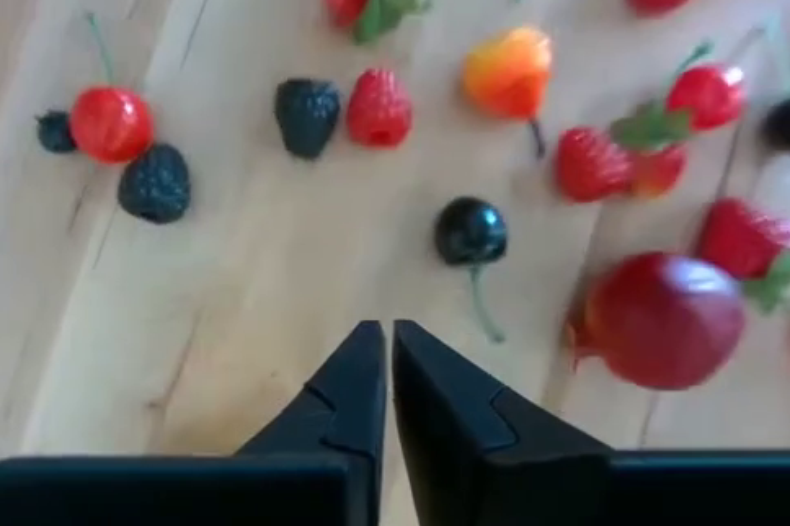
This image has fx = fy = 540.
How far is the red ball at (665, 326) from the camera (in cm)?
17.6
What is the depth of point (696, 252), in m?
0.207
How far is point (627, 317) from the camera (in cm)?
17.3
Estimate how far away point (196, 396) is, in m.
0.193
